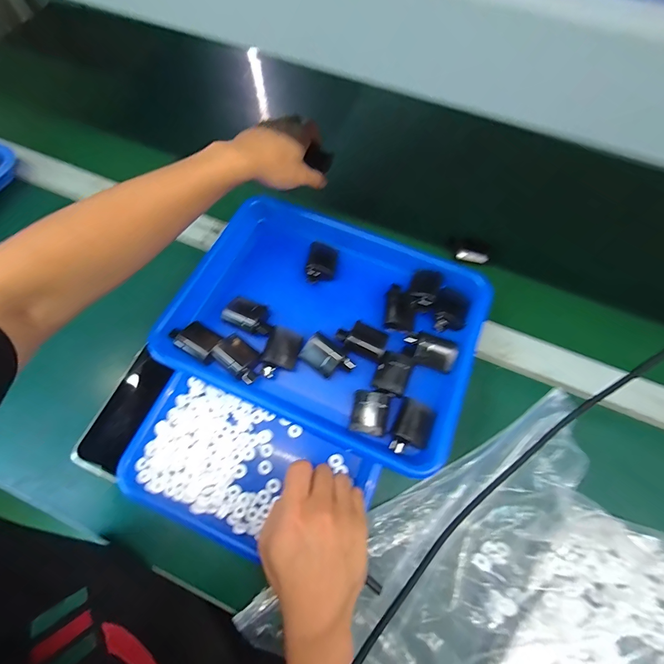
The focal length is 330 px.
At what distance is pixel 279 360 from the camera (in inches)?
13.96

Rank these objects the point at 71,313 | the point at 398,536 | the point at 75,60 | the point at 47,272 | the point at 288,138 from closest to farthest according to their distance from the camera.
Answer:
the point at 47,272
the point at 71,313
the point at 398,536
the point at 288,138
the point at 75,60

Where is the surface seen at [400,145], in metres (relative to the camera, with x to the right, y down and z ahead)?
(0.102, -0.280, 0.500)

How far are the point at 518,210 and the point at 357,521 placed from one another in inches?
18.09

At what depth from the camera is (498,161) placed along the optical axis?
0.473 meters

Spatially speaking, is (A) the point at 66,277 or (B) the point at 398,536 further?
(B) the point at 398,536

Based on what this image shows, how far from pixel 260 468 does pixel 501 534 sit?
25.1 centimetres

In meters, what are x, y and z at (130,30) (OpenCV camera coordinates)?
(-0.391, -0.585, 0.645)

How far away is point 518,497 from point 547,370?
0.166 m

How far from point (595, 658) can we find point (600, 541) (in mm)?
96

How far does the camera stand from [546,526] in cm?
32.7

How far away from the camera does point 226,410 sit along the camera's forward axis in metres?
0.374

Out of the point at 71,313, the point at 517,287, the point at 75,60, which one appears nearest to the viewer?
the point at 71,313

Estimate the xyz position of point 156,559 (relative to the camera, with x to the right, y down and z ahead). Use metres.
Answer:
(-0.189, 0.245, 0.359)

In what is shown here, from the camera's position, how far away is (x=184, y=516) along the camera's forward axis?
1.065ft

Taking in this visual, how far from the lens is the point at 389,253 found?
42.8cm

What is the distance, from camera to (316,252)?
1.340 ft

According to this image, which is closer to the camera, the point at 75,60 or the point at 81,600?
the point at 81,600

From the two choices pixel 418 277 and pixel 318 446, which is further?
pixel 418 277

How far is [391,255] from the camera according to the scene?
427mm

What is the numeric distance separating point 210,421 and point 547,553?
1.220 ft

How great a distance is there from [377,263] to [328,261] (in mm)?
64

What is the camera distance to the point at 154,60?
0.693m
